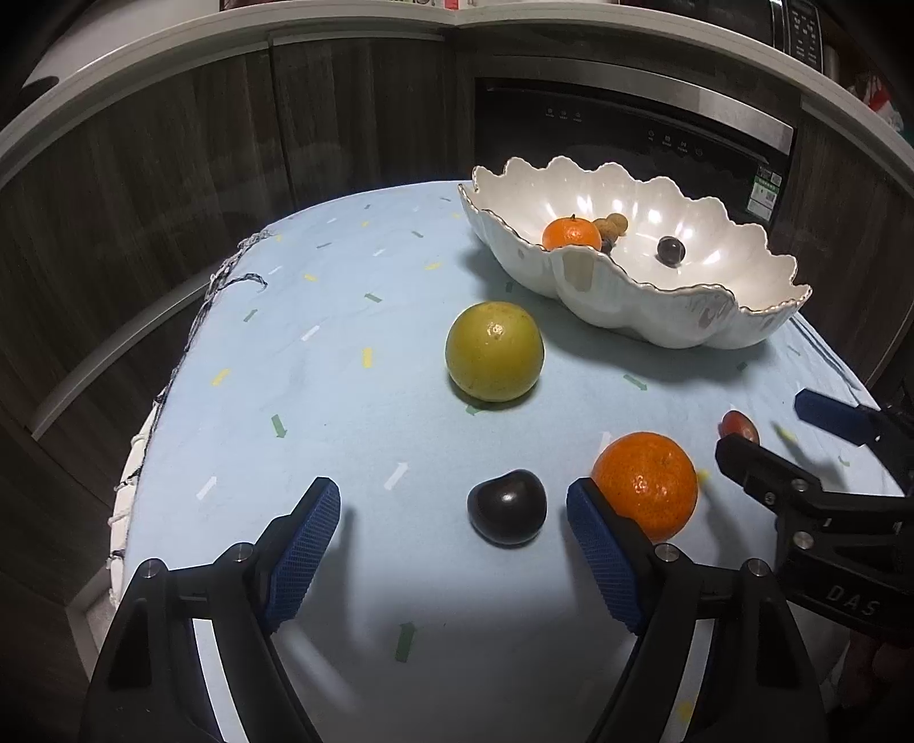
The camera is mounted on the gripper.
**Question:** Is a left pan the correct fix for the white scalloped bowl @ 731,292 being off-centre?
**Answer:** no

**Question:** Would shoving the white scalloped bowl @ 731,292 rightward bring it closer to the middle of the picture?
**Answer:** no

